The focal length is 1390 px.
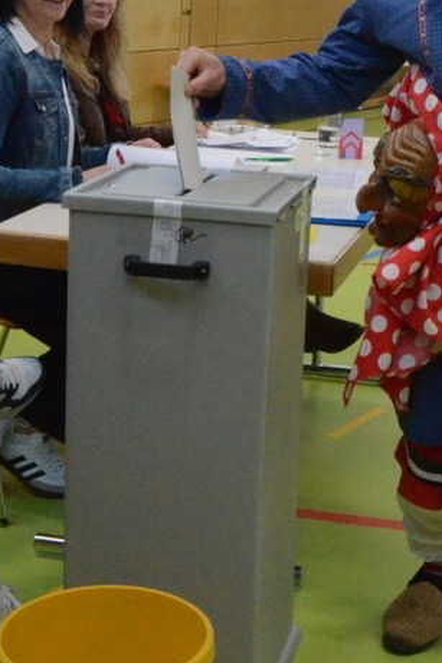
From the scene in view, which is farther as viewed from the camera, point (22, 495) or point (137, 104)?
point (137, 104)

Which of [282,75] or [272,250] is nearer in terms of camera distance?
[272,250]

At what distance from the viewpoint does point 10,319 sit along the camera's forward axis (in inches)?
126

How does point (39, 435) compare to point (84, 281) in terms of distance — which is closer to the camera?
point (84, 281)

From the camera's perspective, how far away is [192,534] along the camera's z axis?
2285mm

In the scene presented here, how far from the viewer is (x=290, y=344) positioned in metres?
2.33

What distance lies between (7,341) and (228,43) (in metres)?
5.10

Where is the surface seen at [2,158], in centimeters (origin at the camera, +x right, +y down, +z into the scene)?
(-50, -40, 321)

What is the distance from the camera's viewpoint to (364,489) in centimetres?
347

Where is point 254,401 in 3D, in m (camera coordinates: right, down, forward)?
(0.05, 0.11, 2.20)

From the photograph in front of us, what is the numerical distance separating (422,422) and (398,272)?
0.98ft

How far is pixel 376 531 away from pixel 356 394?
1.07 m

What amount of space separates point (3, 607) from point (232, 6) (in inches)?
282

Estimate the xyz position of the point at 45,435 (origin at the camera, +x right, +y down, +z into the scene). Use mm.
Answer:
(-426, 251, 3433)

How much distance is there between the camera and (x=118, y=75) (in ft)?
12.9

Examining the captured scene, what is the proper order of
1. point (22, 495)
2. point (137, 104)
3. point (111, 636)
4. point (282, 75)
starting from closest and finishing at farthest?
point (111, 636)
point (282, 75)
point (22, 495)
point (137, 104)

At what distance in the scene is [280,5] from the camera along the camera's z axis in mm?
9689

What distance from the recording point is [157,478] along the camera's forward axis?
89.6 inches

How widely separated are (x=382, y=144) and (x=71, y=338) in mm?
680

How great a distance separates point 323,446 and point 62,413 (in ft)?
2.60

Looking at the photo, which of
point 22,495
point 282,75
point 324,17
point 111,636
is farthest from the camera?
point 324,17

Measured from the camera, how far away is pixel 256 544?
226cm

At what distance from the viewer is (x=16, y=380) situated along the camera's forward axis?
285cm
